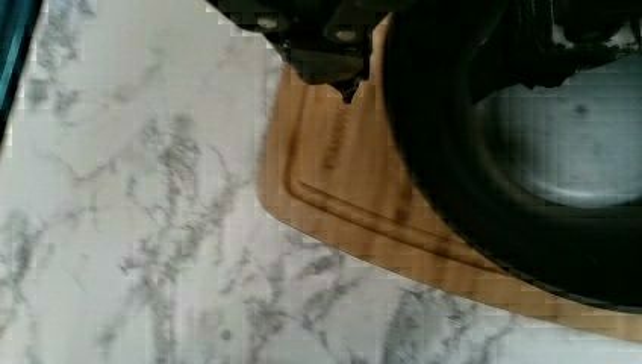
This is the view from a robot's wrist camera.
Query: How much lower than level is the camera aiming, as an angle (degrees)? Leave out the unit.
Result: 72
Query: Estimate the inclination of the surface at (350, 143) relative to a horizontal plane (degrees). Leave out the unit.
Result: 2
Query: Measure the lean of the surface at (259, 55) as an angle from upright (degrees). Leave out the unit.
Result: 90
